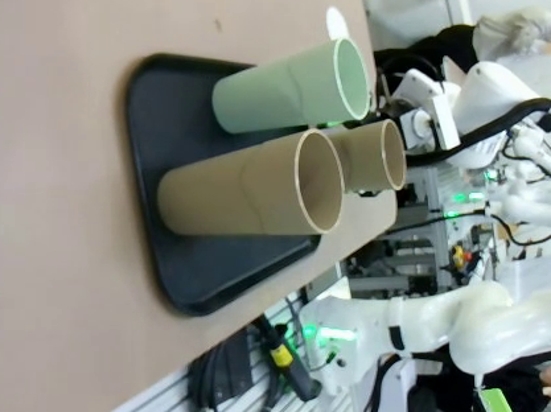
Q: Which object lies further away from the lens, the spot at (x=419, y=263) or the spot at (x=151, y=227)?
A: The spot at (x=419, y=263) sits farther back.
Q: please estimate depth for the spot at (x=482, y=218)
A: 2.203 m.
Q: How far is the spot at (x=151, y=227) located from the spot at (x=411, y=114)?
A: Roughly 0.415 m.
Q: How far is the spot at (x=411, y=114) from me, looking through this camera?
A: I'd estimate 0.662 m.
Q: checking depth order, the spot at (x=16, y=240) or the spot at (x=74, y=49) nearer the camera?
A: The spot at (x=16, y=240) is the nearer one.
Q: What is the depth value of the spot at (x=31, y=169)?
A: The spot at (x=31, y=169) sits about 0.336 m away.
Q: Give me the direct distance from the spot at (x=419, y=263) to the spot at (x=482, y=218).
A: Looks like 0.481 m.
